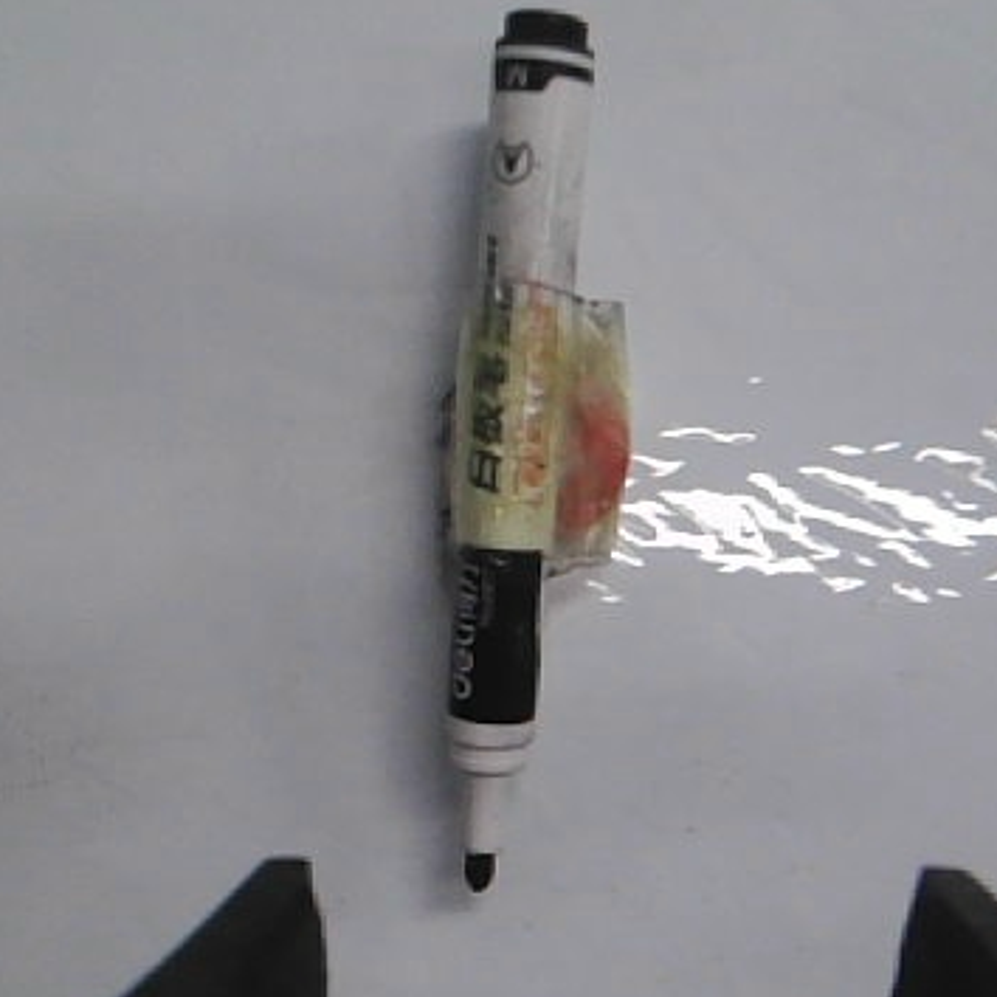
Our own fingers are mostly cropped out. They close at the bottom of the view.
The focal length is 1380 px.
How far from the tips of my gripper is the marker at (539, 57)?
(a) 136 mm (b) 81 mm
(a)
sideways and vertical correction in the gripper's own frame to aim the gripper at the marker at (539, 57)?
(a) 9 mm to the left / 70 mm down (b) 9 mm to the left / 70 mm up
(b)
